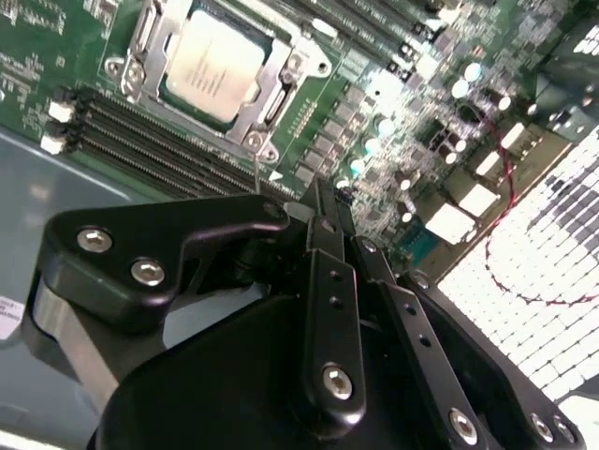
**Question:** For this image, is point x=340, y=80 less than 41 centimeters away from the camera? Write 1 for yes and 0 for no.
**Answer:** 1

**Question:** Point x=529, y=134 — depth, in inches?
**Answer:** 7.5 inches

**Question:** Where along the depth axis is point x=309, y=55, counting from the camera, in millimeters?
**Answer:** 186 millimeters

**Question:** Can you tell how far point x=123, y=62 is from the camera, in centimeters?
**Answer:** 19.1 centimeters

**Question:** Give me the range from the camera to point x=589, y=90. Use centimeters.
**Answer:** 16.8 centimeters

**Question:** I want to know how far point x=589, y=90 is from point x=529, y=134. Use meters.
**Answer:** 0.030 meters

